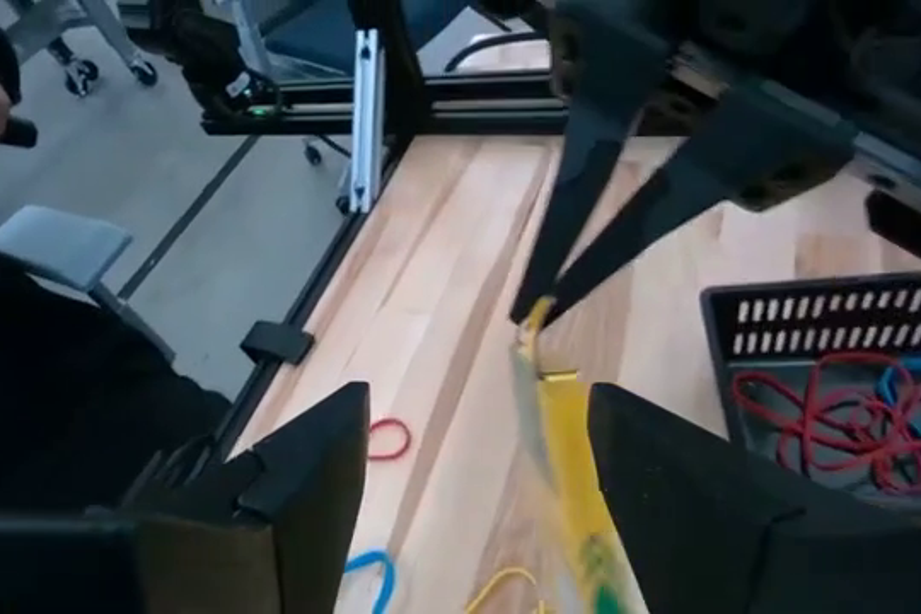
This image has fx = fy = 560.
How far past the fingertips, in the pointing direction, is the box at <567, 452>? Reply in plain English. The box at <567, 452> is 10 mm ahead.
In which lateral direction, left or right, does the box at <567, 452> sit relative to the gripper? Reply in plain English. Easy: right.
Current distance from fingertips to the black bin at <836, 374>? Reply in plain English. Close to 276 mm.
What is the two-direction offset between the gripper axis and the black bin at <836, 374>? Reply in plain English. The gripper should go 206 mm right and 79 mm down.
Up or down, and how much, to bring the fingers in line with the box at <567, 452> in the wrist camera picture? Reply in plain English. The box at <567, 452> is 18 mm down.
